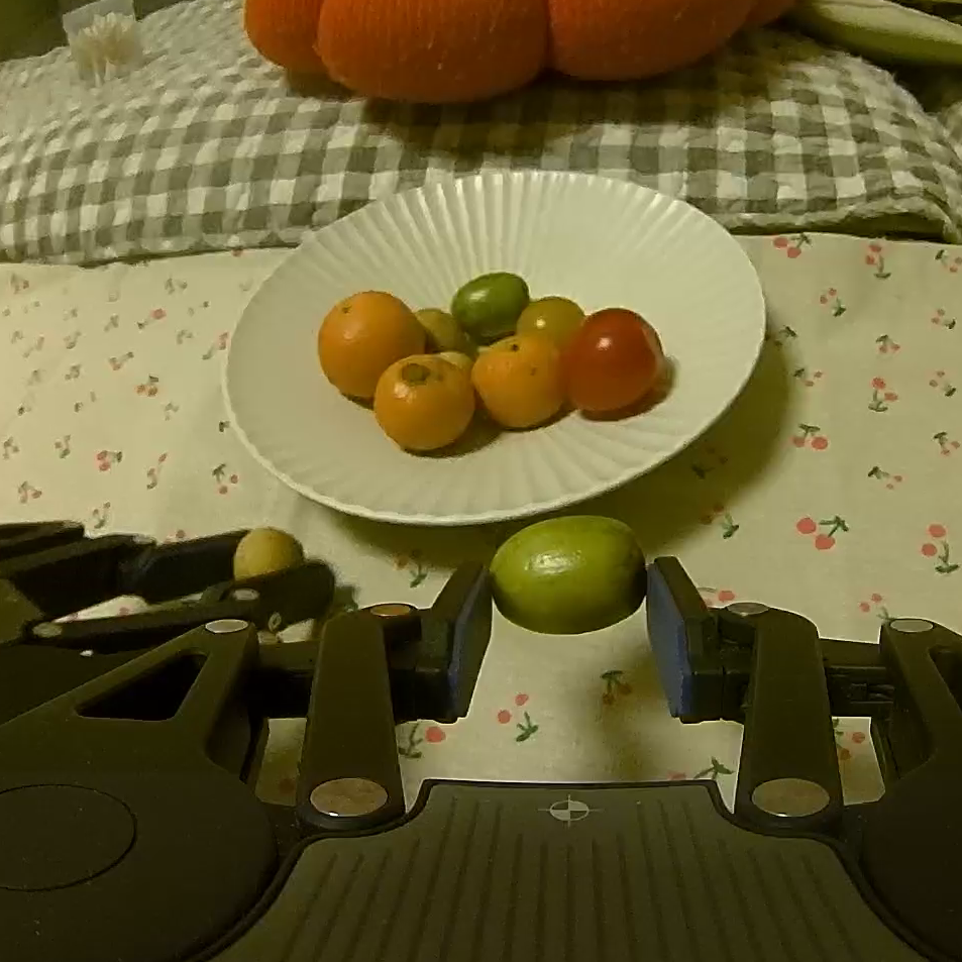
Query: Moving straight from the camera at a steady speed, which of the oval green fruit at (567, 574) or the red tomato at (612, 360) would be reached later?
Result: the red tomato
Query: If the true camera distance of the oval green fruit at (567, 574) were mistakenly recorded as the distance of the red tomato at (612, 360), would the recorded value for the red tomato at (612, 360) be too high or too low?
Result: too low
